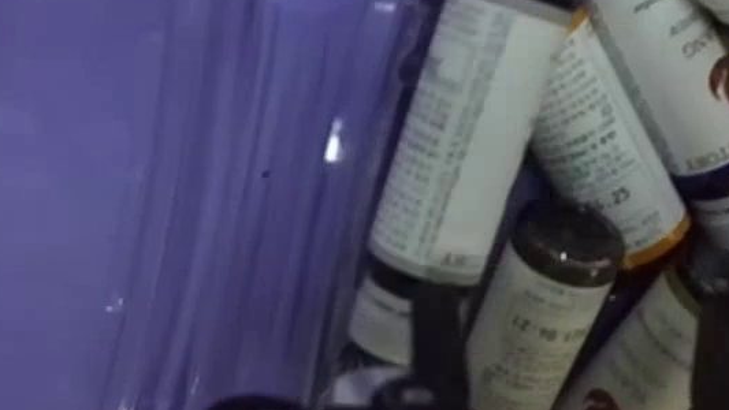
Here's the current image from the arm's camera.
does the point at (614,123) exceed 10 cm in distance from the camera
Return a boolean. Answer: true
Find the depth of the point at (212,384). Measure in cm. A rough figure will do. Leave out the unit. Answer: 25
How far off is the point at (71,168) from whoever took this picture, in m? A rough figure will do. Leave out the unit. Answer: 0.24
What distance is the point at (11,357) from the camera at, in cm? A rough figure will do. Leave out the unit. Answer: 25
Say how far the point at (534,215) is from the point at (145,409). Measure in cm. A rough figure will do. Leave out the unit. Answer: 12
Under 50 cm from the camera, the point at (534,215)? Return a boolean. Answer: true
